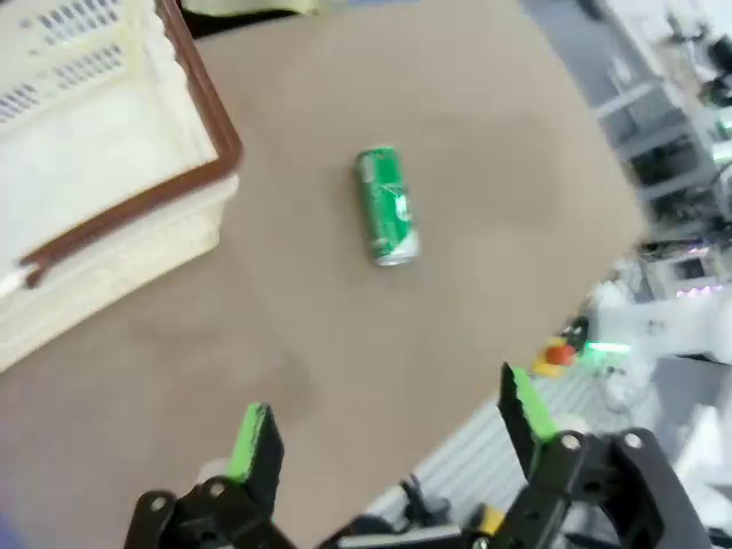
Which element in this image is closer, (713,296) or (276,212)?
(276,212)

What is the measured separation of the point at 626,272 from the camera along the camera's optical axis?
6.928 feet

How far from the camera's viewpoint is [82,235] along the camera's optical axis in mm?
196

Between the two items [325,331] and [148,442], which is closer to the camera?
[148,442]

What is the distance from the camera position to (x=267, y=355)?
42.4 cm

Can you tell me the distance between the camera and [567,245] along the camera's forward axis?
0.64 metres

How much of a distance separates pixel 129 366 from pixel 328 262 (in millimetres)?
246

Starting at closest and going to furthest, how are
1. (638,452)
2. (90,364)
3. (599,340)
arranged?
(638,452), (90,364), (599,340)

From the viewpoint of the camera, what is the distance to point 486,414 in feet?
2.22

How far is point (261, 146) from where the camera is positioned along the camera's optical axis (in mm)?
459

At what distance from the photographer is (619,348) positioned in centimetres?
73.1

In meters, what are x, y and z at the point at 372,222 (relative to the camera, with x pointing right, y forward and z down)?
(0.008, 0.498, -0.072)

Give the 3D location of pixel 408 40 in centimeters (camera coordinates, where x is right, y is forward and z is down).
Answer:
(6.9, 58.6, -38.8)

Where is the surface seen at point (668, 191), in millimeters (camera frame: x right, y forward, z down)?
(1740, 1900, -523)

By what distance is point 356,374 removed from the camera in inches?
18.04

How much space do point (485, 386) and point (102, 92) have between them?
1.998 ft

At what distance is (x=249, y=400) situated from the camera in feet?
1.34

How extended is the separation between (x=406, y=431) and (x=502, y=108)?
53.8cm

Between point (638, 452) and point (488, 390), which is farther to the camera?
point (488, 390)

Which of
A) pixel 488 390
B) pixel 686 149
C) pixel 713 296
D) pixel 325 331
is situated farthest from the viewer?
pixel 686 149

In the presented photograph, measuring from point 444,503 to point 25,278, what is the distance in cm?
63.9

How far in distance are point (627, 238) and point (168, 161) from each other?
32.06 inches

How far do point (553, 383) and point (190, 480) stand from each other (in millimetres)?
678
